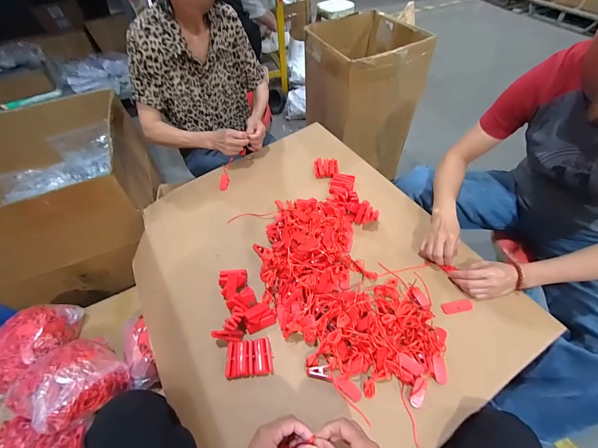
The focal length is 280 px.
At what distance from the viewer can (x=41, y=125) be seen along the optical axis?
1058mm

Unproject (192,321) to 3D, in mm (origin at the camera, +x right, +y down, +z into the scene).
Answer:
(-229, 209, 597)

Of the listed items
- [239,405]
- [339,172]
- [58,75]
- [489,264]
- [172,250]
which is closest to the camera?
[239,405]

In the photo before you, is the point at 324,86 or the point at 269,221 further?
the point at 324,86

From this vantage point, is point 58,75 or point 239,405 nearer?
point 239,405

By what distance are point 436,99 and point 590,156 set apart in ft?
3.79

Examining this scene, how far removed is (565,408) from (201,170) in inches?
44.79

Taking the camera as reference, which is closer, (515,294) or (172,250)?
(515,294)

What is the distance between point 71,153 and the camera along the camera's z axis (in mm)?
1151

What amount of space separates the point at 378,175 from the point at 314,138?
243 mm

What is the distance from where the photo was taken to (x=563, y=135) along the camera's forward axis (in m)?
0.60

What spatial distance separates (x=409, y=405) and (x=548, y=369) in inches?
15.34

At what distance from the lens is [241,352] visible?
0.53 meters

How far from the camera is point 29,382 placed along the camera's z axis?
1.857 ft

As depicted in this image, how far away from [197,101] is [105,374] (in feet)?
2.56

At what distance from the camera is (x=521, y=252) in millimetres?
824

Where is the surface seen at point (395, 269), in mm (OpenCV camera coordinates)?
(214, 103, 641)

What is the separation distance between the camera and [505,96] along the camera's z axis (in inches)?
25.50

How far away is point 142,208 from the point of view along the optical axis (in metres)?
0.85

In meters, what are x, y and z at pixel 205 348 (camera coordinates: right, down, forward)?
(-0.189, 0.251, 0.559)

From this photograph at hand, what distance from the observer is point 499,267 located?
0.58 m

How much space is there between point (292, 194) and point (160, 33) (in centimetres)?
57.5

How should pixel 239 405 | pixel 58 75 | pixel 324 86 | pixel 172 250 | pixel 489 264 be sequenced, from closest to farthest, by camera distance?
pixel 239 405
pixel 489 264
pixel 172 250
pixel 324 86
pixel 58 75
